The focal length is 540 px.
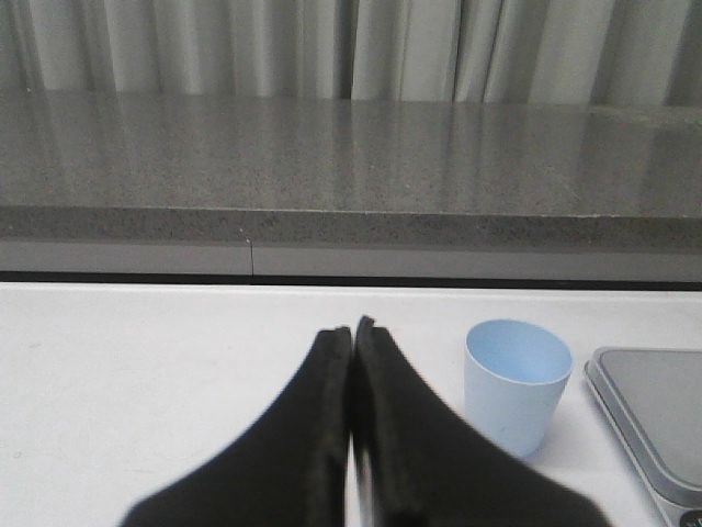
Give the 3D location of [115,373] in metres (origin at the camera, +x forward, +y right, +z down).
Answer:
(0.477, -0.208, 0.118)

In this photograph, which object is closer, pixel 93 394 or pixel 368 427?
pixel 368 427

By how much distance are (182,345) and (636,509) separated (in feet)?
1.290

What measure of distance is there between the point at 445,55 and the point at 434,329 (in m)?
0.731

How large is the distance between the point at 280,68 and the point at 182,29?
202mm

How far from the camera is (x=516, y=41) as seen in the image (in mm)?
1104

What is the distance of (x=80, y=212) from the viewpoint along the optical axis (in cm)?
57.4

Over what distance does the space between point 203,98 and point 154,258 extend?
58.5cm

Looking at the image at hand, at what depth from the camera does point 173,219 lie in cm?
57.9

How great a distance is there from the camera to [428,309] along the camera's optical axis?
0.581 meters

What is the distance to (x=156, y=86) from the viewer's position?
1.160 meters

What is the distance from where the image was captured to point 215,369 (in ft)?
1.591

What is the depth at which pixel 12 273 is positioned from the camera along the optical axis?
0.617 metres

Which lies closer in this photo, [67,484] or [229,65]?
[67,484]

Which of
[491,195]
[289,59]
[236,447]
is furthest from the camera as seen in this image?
[289,59]

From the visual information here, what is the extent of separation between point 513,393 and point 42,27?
45.00 inches

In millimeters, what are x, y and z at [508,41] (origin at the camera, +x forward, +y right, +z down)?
(1091, 315, -399)

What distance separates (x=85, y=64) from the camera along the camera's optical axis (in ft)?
3.757

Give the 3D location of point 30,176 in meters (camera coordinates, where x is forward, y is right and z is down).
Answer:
(0.651, -0.386, -0.075)

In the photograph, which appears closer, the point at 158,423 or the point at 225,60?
the point at 158,423

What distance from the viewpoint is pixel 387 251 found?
0.611 metres

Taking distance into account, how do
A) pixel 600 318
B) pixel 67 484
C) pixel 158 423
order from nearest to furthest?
1. pixel 67 484
2. pixel 158 423
3. pixel 600 318
